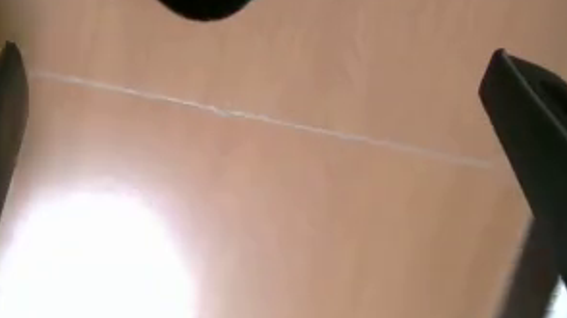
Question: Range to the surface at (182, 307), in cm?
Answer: That's 80.2 cm.

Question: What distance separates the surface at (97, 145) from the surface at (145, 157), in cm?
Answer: Roughly 5.9 cm in a straight line.

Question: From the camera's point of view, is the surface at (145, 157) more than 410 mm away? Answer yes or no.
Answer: yes

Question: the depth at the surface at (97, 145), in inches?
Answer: Maybe 29.0 in.

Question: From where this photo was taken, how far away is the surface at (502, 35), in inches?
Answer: 30.9 in from the camera.

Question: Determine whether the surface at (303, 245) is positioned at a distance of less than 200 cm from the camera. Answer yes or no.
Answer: yes

